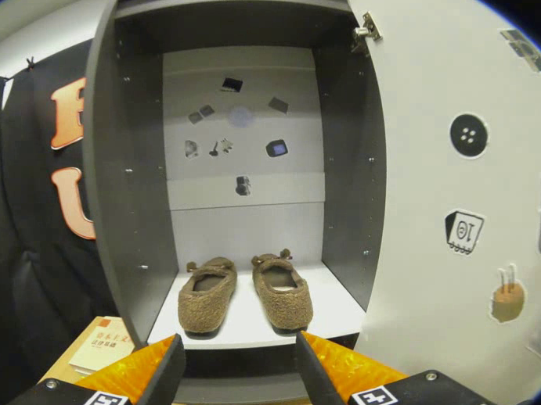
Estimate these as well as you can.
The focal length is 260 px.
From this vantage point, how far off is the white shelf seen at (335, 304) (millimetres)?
394 mm
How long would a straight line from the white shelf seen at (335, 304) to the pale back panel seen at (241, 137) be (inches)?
16.6 in
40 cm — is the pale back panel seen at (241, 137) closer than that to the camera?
no
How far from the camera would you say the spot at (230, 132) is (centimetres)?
53.0 cm
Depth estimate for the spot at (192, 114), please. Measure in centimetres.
51.1 cm
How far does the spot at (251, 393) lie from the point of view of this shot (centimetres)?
32.9 cm
